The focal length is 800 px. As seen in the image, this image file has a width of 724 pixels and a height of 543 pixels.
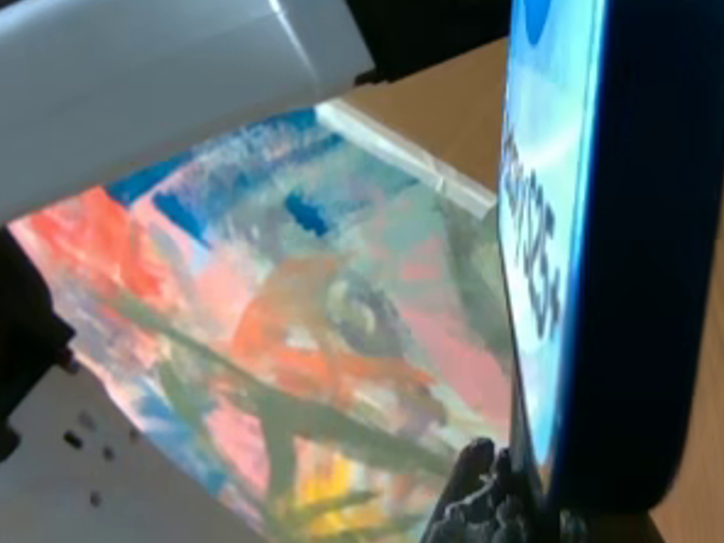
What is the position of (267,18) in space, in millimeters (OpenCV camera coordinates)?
(-23, -65, 205)

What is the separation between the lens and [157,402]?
4.141 ft

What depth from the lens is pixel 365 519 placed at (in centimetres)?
130.4

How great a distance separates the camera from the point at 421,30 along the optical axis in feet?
0.66

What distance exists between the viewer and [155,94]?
222 mm

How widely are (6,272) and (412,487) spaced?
38.76 inches

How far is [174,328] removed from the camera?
3.784ft

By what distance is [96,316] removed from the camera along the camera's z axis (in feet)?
3.86

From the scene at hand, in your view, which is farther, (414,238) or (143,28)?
(414,238)

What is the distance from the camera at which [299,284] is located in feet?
3.43

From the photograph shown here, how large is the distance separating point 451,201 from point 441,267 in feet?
0.32

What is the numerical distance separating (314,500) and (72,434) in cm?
103.1

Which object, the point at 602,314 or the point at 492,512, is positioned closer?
the point at 602,314

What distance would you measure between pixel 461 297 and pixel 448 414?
208mm

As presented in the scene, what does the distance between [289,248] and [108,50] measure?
79.6cm

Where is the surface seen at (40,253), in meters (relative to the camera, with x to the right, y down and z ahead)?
(-0.407, -0.028, 1.123)

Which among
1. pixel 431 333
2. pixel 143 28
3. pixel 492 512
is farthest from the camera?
pixel 431 333

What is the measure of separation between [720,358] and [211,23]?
431 millimetres

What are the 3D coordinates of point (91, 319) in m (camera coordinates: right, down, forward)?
(-0.359, 0.061, 1.179)

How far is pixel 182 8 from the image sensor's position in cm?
20.8

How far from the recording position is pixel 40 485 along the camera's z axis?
308 millimetres

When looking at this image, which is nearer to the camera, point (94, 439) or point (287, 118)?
point (94, 439)

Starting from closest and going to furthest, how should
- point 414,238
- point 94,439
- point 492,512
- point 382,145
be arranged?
point 492,512
point 94,439
point 382,145
point 414,238
